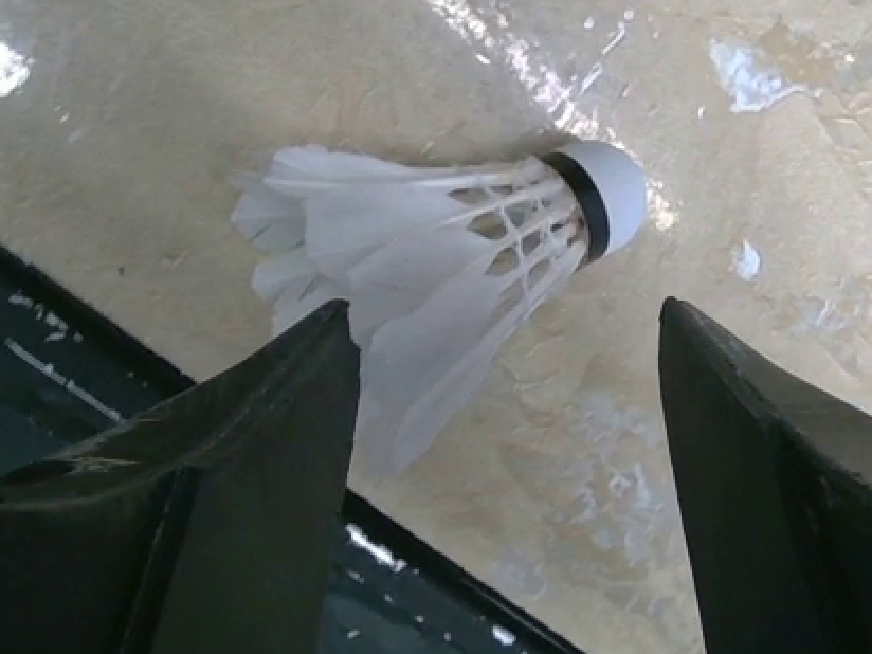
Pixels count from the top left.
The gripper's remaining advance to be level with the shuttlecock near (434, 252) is 0.3 in.
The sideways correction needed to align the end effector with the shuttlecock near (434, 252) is 0.5 in left.
